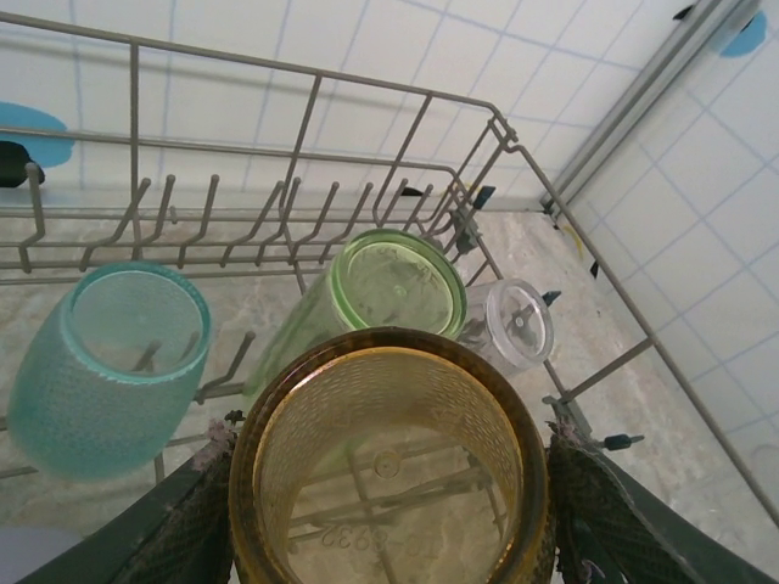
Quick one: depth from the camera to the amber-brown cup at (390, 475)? Approx. 10.0cm.
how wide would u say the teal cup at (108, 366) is Approx. 6.6cm.
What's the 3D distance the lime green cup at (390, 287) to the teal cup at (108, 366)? Approx. 10.8cm.
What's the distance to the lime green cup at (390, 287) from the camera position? Approx. 19.6cm.
